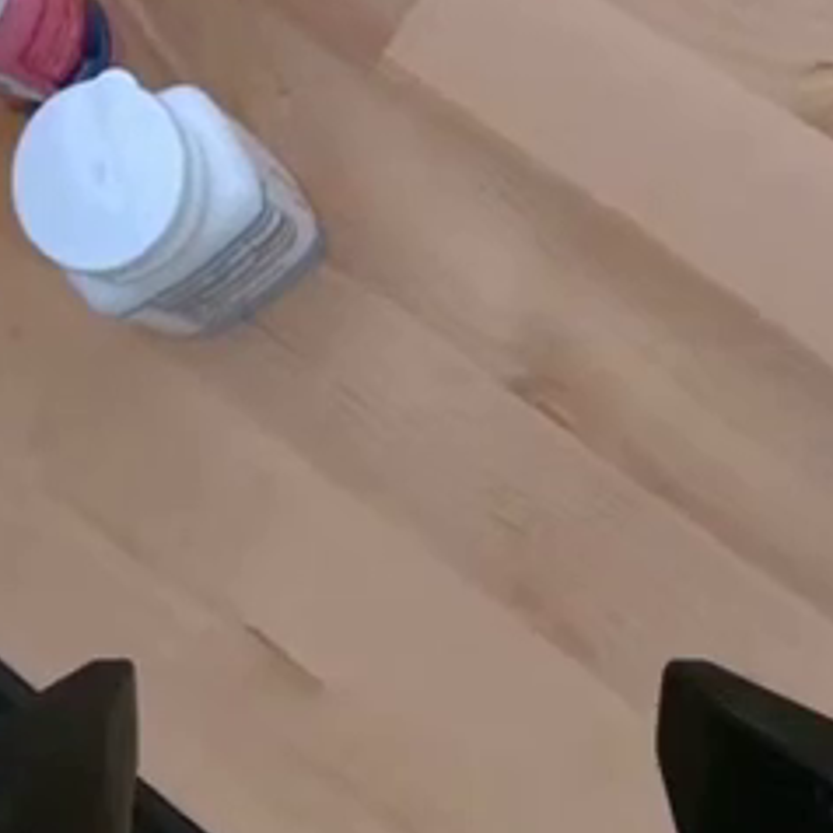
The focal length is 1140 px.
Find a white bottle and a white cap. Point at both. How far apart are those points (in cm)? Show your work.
White bottle: pixel (159, 204), depth ~ 22.9 cm
White cap: pixel (106, 145), depth ~ 23.1 cm
Difference across the image ~ 1.7 cm
Depth difference = 23.1 - 22.9 = 0.2 cm
Distance = sqrt(difference across the image**2 + depth difference**2) = sqrt(1.7**2 + 0.2**2) = 1.7 cm
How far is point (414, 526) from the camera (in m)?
0.304
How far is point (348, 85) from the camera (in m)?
0.302
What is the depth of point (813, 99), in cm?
27.2
